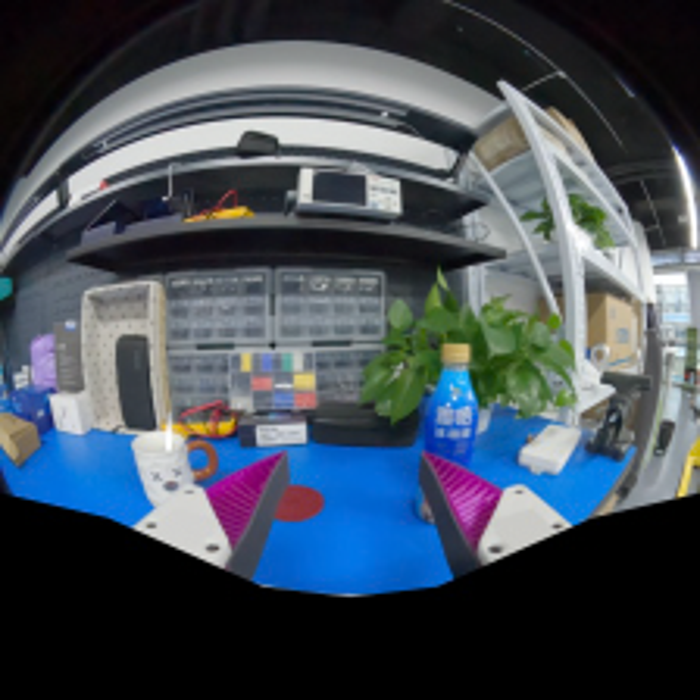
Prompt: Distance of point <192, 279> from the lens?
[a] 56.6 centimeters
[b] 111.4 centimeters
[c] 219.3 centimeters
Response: a

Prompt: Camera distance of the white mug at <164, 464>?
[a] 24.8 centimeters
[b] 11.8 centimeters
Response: a

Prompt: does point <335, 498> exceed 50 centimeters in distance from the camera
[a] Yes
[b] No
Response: b

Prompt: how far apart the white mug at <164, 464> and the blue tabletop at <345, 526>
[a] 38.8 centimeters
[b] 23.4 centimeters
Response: b

